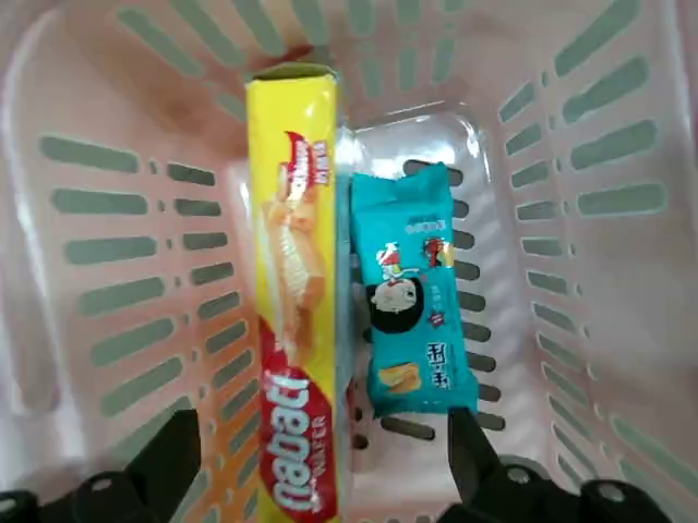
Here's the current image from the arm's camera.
Suppose someone at the camera is told the teal packet at pixel [416, 294] is rightward of the yellow-orange pack at pixel [296, 294]. Were they told the truth?
=> Yes
To come at the teal packet at pixel [416, 294] from its side facing away from the gripper, should you approach it from its right or left, in the camera's view?
=> Right
